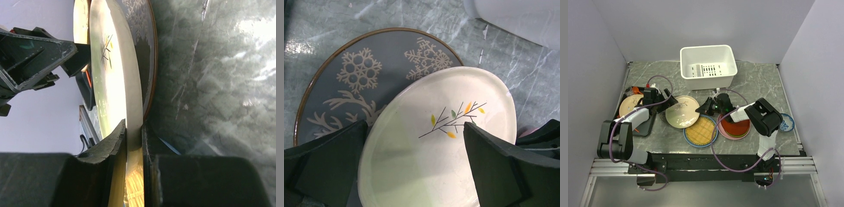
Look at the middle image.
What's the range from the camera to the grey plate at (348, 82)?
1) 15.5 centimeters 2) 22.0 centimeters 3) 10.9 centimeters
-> 1)
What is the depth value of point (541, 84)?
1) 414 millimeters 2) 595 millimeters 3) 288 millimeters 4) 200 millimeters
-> 1)
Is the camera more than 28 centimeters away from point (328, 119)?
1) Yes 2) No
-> 2)
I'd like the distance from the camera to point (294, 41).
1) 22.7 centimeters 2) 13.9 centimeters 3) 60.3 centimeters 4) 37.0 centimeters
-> 2)
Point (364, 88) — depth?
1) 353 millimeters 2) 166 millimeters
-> 2)
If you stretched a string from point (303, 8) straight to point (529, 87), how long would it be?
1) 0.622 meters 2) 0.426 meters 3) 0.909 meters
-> 2)
